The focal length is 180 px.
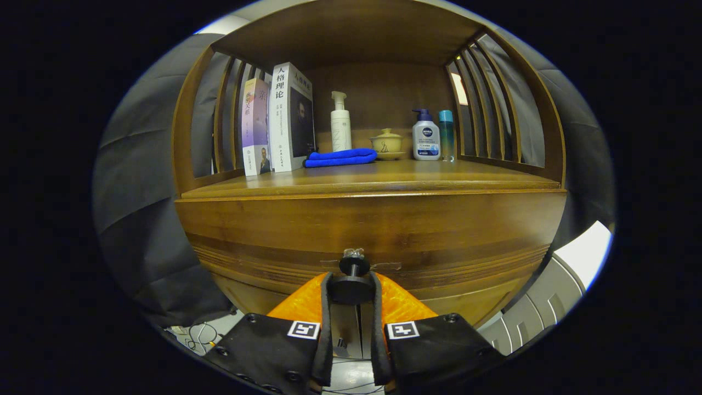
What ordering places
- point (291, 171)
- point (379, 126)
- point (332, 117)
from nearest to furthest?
1. point (291, 171)
2. point (332, 117)
3. point (379, 126)

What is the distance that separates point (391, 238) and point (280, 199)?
0.102m

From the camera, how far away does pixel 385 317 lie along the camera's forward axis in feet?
0.250

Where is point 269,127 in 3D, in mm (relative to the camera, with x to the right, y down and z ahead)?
(-176, -183, 309)

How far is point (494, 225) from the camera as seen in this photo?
0.131 metres

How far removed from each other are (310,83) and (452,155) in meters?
0.429

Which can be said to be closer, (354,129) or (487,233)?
(487,233)

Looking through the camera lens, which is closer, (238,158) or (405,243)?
(405,243)

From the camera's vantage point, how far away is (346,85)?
0.407 m

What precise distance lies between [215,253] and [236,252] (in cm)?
5.4

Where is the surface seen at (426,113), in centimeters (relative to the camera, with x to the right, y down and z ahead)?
(16.3, -23.8, 33.5)

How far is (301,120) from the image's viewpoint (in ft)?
1.108

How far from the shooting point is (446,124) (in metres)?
0.339

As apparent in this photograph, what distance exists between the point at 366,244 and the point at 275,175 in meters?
0.195

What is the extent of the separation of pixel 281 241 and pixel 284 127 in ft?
0.773

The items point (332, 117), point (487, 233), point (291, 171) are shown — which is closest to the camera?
point (487, 233)

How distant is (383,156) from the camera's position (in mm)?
378

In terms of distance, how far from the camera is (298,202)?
14.4cm

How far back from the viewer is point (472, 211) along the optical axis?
131mm

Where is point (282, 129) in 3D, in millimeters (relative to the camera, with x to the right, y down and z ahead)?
(-129, -153, 275)

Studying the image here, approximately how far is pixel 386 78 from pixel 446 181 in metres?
0.468

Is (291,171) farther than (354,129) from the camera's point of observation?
No

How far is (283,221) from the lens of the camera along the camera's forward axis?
151mm
